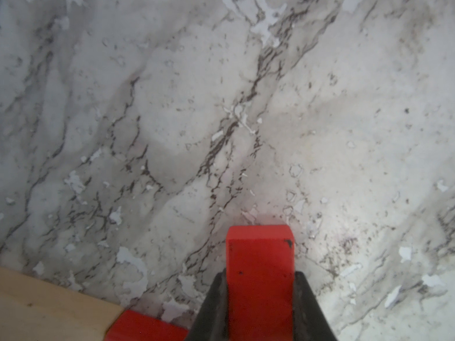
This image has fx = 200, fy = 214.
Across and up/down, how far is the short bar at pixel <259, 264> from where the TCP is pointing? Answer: 0cm to the right and 2cm up
